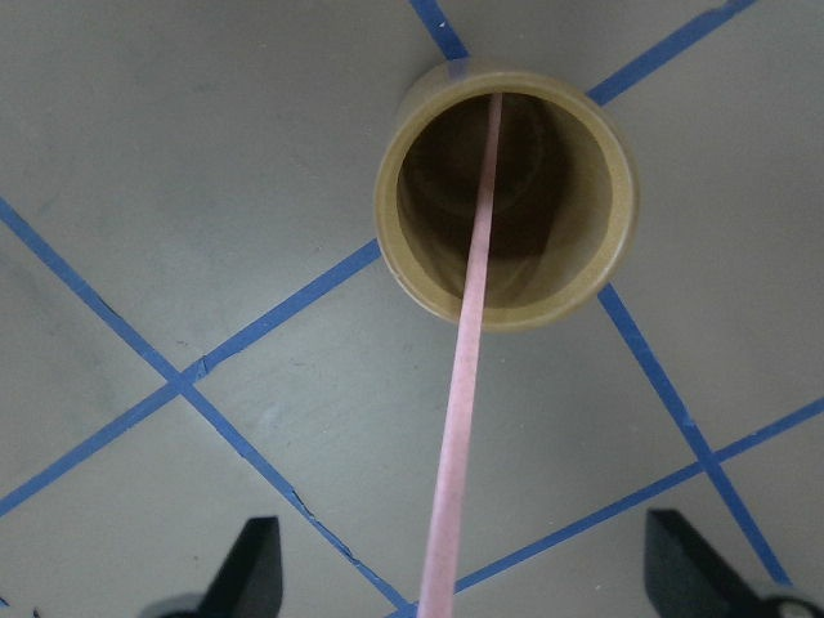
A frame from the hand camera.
does the tool need to go right to center on the tan cup at <564, 186>
Answer:
Yes.
What's the along-axis gap between the gripper tips and the tan cup at <564, 186>? Answer in a sentence.
Answer:
The approach depth from the fingertips to the tan cup at <564, 186> is about 10.3 cm.
For the tan cup at <564, 186>, give the up-or-down offset from the gripper's boresight in the wrist image. Answer in a sentence.
Answer:
To bring the jaws onto the tan cup at <564, 186> vertically in the wrist view, the gripper should travel 9.9 cm up.
